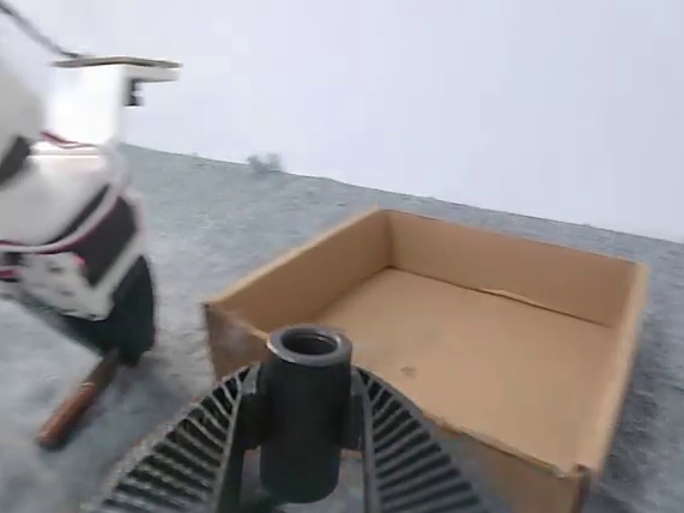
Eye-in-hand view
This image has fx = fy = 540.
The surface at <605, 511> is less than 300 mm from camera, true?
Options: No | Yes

Yes

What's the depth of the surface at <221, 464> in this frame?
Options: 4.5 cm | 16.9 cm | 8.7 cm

8.7 cm

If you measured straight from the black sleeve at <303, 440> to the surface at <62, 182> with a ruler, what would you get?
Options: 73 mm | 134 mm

134 mm

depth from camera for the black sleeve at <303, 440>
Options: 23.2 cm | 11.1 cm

11.1 cm

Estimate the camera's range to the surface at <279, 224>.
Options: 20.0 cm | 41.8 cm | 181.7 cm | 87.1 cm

41.8 cm

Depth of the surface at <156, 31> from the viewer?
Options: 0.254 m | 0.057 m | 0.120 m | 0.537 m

0.537 m

